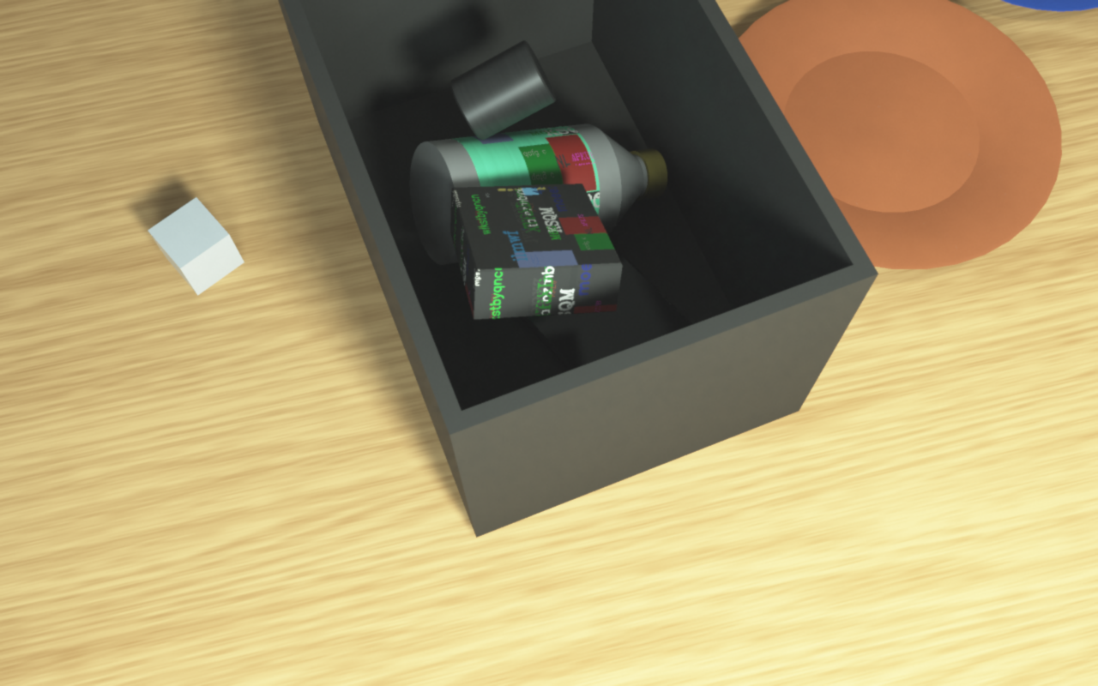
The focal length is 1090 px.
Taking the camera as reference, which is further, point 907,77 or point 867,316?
point 907,77

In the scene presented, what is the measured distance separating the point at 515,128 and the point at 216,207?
7.81 inches

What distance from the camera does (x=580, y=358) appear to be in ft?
2.08

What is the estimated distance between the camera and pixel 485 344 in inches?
25.49

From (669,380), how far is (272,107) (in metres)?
0.37

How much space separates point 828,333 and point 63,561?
0.43 metres

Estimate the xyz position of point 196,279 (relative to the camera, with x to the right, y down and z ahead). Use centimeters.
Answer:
(-21.1, -3.8, 65.2)

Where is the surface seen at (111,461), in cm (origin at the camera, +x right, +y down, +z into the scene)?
(-25.0, 6.8, 62.1)

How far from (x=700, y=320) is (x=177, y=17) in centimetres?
42.0

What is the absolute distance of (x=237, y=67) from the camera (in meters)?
0.74

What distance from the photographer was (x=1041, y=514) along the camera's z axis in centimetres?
60.6

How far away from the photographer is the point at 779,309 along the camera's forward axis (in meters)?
0.47

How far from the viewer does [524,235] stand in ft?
1.73

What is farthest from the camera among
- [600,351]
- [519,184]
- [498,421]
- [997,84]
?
[997,84]

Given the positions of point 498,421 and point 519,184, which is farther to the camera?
point 519,184

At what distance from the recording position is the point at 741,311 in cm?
47.0

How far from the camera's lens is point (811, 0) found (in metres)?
0.74
